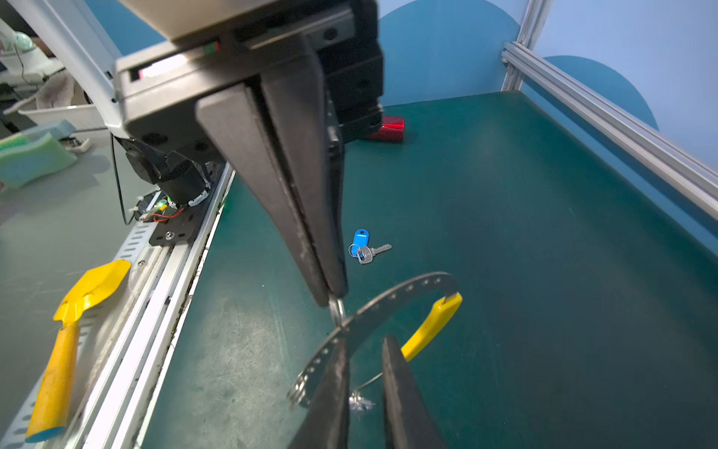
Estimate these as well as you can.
Q1. How far past the fingertips, in the pointing direction, is the blue-tagged key at pixel (x=360, y=242)? Give it in inches. No need to be exact.
A1. 11 inches forward.

